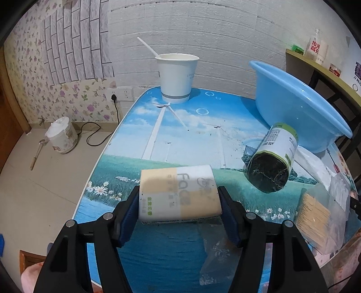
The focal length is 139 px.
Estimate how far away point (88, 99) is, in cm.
74.5
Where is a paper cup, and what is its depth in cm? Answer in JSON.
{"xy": [177, 76], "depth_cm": 19.4}
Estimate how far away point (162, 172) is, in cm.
10.8
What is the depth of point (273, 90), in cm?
15.8
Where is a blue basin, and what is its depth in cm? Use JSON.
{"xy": [290, 101], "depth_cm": 13.6}
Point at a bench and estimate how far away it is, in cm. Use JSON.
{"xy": [158, 140], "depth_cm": 17.3}
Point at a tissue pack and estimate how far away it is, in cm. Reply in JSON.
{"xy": [178, 193], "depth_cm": 9.7}
